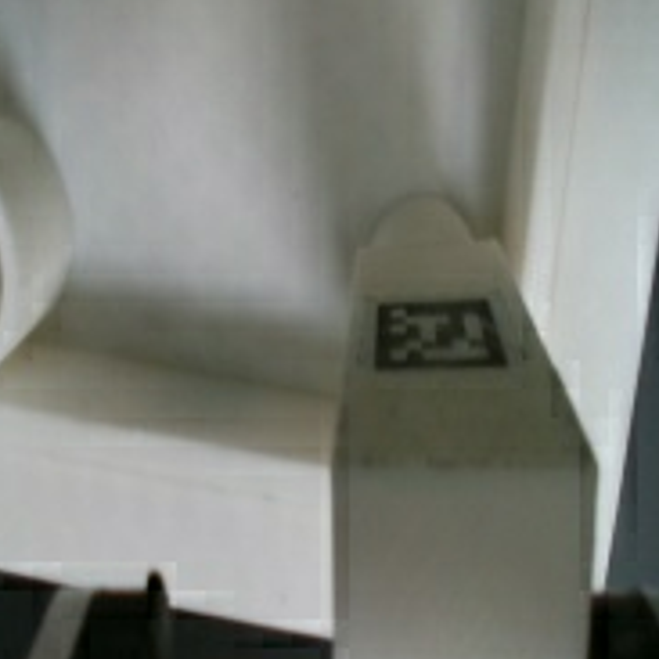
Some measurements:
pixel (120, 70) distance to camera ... 15 centimeters
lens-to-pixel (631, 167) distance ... 12 centimeters
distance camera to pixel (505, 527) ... 7 centimeters
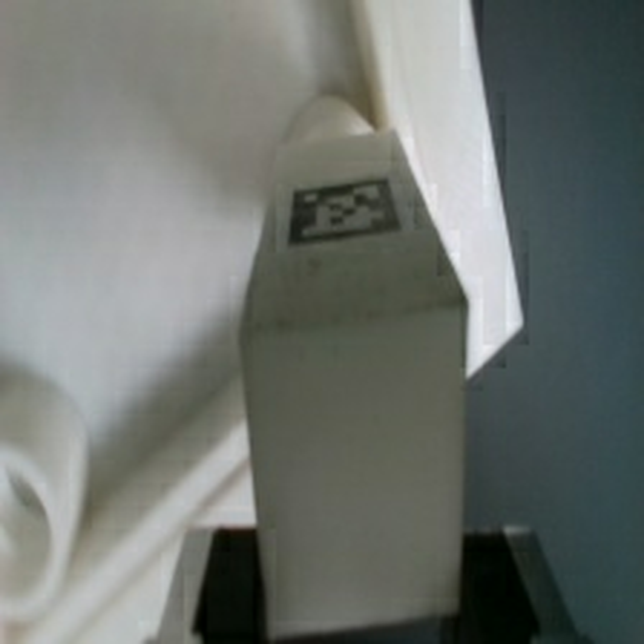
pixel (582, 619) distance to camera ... 22 centimeters
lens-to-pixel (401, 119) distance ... 13 centimeters
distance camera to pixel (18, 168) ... 14 centimeters
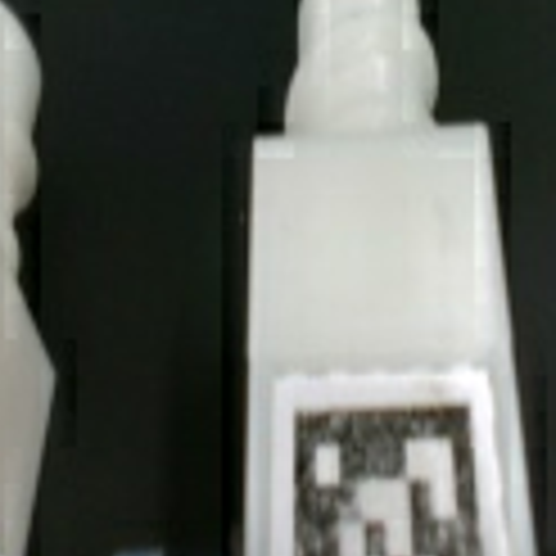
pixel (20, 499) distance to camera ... 11 centimeters
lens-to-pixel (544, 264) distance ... 12 centimeters
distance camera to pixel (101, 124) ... 13 centimeters
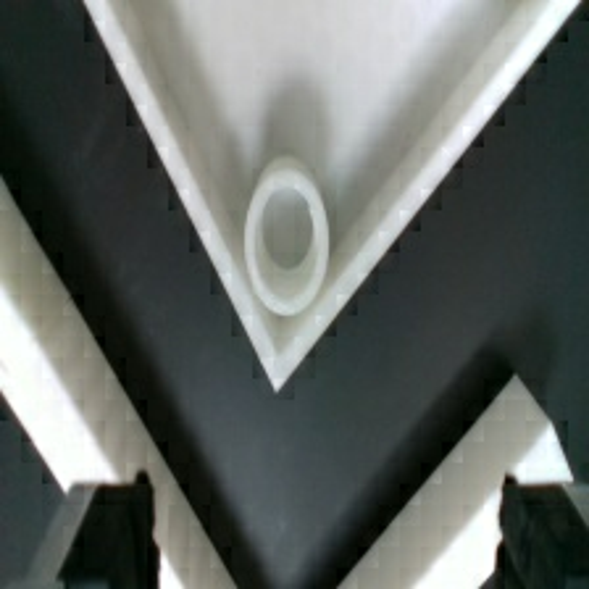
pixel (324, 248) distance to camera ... 16 centimeters
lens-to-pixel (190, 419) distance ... 20 centimeters
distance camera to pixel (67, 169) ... 18 centimeters
